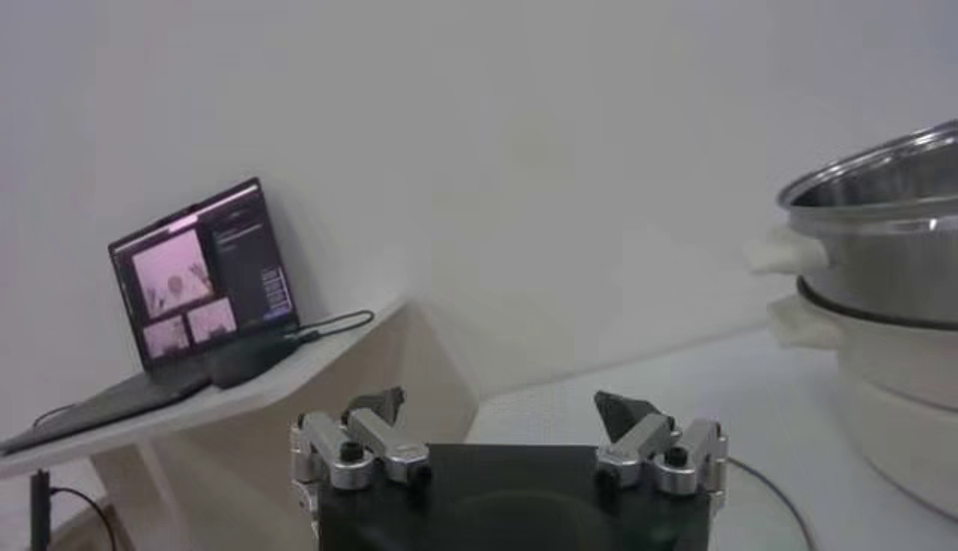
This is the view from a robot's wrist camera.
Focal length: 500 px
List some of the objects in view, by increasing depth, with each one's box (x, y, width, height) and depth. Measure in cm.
white steamer pot: [768, 295, 190, 120]; 27.8 cm
white steamer pot: [841, 376, 117, 144]; 30.6 cm
black laptop: [0, 180, 299, 274]; 89.1 cm

